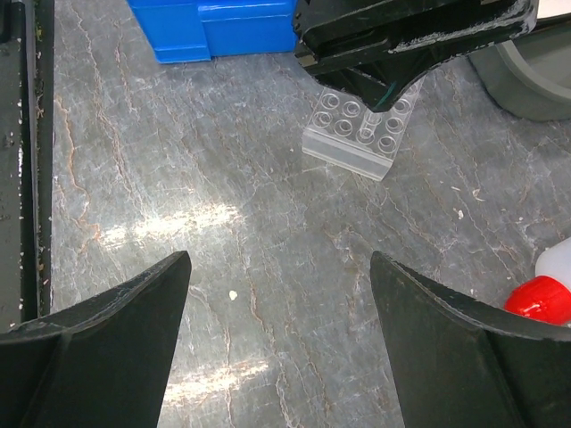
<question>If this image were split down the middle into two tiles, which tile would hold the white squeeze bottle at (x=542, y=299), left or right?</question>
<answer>right</answer>
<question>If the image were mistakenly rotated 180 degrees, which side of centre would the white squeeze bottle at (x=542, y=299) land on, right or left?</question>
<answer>left</answer>
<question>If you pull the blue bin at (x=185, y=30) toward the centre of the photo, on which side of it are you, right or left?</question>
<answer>right</answer>
